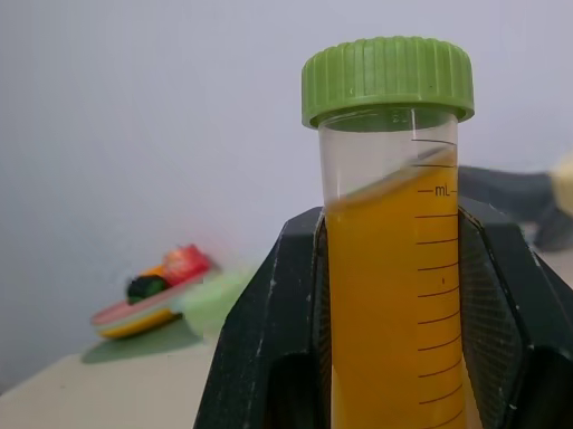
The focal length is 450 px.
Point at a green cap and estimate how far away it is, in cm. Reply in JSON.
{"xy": [397, 70], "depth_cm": 7.6}
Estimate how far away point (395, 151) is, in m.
0.080
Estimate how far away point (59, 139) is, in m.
0.845
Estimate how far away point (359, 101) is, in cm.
7.7
